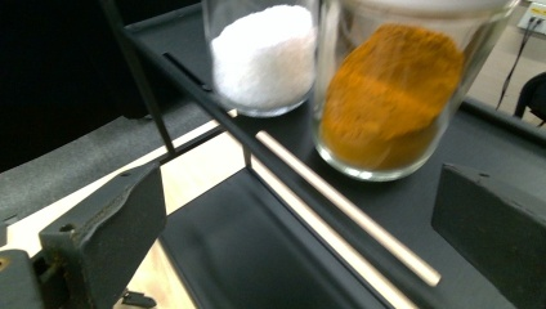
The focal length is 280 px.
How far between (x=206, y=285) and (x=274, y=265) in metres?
0.10

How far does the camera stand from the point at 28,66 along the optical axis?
3.459ft

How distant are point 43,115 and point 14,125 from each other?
10.4 centimetres

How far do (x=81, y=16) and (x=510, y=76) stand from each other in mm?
1674

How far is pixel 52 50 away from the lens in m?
1.07

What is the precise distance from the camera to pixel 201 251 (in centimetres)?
41.8

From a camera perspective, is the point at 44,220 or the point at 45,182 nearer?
the point at 44,220

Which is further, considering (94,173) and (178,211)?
(94,173)

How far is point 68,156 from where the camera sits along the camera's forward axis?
1.43 metres

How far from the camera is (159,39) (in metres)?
0.26

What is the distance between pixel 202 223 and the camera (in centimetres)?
45.2

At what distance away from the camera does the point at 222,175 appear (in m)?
0.53

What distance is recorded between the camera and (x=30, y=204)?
122.3 centimetres

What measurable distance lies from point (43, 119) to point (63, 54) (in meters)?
0.31

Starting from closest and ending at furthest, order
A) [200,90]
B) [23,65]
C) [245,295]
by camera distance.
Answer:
[200,90]
[245,295]
[23,65]

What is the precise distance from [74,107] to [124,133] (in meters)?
0.30

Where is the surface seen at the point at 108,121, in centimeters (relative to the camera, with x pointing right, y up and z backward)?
(-82.7, 16.4, -140.7)

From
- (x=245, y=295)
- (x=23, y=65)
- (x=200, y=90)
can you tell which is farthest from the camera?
(x=23, y=65)

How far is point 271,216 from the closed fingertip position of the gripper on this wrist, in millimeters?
361

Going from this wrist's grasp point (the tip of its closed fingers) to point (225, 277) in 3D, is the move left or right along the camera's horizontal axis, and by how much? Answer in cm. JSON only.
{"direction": "left", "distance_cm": 7.4}

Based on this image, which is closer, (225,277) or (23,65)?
(225,277)

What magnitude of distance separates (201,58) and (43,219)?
0.42 meters

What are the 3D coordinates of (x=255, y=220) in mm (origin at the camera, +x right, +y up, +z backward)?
(-27, -108, -455)

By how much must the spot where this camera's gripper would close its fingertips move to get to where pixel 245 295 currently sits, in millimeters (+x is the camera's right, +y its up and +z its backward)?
(-45, -183, -262)

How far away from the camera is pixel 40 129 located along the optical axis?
4.010 feet

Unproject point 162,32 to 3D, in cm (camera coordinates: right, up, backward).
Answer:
(-10.6, 11.8, -27.0)

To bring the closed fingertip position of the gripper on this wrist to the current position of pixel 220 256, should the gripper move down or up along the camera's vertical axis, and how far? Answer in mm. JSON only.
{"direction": "down", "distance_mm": 145}
